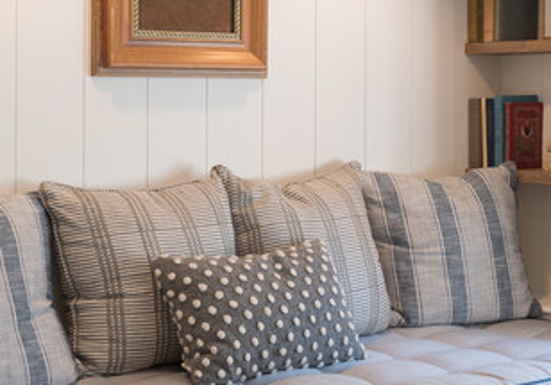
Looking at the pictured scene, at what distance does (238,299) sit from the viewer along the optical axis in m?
2.91

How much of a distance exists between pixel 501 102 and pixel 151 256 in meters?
1.42

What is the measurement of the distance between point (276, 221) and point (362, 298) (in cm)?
33

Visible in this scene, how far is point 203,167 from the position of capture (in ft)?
11.3

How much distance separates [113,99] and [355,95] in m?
0.83

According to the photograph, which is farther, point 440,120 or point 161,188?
point 440,120

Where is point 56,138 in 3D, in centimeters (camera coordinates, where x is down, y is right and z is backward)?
(-14, -56, -318)

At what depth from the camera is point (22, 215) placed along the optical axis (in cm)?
296

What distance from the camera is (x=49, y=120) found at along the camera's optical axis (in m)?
3.16

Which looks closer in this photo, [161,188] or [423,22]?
[161,188]

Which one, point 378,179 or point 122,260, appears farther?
point 378,179

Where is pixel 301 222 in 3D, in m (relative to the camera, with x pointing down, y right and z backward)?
(0.08, 0.07, -3.35)

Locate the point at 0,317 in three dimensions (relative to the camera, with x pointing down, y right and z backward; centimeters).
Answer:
(27, -61, -279)

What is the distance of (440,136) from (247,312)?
1.31 m

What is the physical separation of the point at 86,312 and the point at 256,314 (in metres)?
0.42

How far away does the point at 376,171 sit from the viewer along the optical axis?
3798 millimetres

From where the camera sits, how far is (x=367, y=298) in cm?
341

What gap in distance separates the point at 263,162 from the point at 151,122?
1.28 feet

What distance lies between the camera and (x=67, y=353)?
2.91 meters

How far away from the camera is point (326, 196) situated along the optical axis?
137 inches

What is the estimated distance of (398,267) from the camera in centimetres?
357
